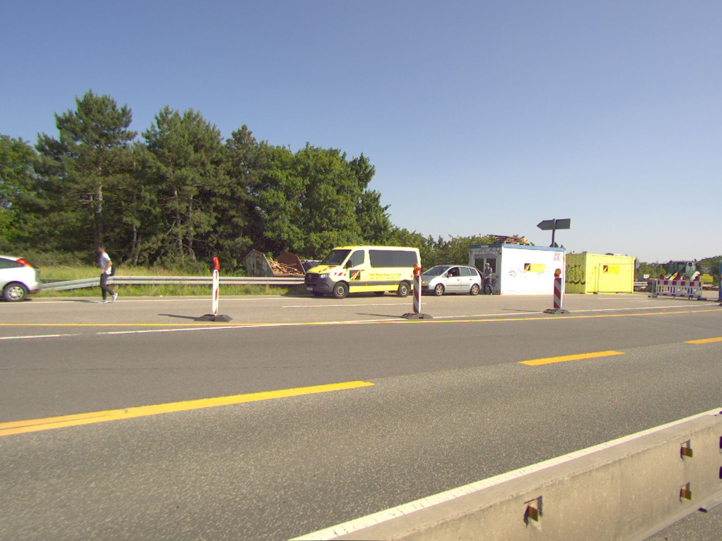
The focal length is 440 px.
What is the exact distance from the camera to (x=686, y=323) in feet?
45.6

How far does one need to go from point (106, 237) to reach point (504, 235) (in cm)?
2943

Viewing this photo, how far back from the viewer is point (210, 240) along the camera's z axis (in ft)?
114

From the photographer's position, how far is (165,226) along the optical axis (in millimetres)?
31172

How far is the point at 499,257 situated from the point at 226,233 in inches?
760

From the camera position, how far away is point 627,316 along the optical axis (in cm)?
1483

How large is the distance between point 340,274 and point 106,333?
1166 cm

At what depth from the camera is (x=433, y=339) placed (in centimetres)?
918

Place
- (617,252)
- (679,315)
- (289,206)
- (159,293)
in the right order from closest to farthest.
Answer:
(679,315)
(159,293)
(289,206)
(617,252)

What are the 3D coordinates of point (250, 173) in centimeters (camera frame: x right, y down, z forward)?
(-732, -611, 2894)

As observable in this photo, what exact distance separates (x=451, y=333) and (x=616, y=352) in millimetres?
3126

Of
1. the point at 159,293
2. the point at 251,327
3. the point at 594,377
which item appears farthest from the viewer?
the point at 159,293

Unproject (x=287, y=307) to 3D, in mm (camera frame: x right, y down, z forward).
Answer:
(-2202, 1060, 13107)

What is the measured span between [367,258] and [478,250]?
31.4 feet

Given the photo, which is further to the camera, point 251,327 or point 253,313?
point 253,313

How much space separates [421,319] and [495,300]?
7.88 meters

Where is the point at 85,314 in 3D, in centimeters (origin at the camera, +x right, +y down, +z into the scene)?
(-641, 99, 1005)

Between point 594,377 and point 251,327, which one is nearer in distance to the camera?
point 594,377

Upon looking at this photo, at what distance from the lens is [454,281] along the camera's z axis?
927 inches

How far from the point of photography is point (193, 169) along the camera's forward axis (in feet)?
94.0

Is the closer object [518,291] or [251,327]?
[251,327]

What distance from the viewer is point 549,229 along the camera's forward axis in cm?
3629

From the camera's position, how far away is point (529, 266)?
27.1 m
